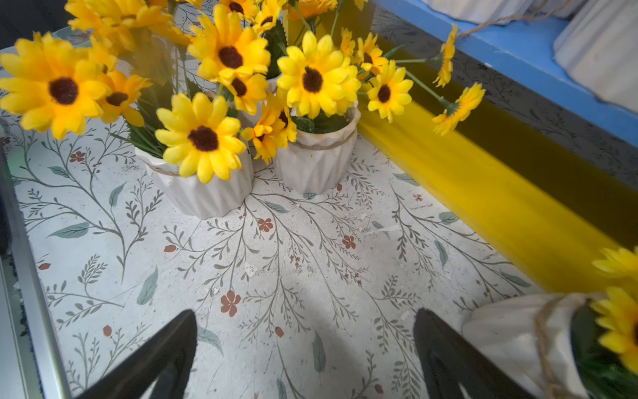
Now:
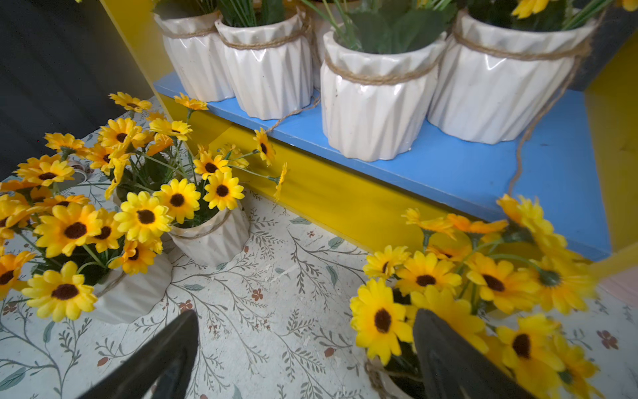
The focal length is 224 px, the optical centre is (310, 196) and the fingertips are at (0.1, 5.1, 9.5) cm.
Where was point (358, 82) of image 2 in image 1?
out of view
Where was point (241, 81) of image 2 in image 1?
out of view
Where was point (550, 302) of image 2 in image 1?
out of view
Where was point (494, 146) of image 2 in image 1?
out of view
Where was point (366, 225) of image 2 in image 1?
[495, 212]
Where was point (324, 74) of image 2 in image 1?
out of view
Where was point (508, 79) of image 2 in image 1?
out of view
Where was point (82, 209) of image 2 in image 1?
[243, 31]
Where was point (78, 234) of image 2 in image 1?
[235, 63]
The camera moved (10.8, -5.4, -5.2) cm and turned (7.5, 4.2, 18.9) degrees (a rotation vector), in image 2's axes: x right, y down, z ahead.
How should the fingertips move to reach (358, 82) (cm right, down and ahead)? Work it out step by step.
Same point in image 1: out of view, so can't triangulate
Depth by eye ~ 15.8 cm
Right of the camera ~ 3.4 cm
Down from the camera ~ -7.5 cm
Offset = (right, down, depth) - fingertips = (3.4, -7.5, 15.8) - (0.1, 5.1, 9.5) = (3.3, -12.6, 6.3) cm
Would the fingertips close on that exact spot? no
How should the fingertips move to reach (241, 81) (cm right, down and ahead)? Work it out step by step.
Same point in image 1: out of view, so can't triangulate
Depth by eye ~ 23.2 cm
Right of the camera ~ -7.1 cm
Down from the camera ~ -11.0 cm
Offset = (right, down, depth) - fingertips = (-7.1, -11.0, 23.2) - (0.1, 5.1, 9.5) = (-7.2, -16.1, 13.7) cm
Would the fingertips close on that exact spot? no
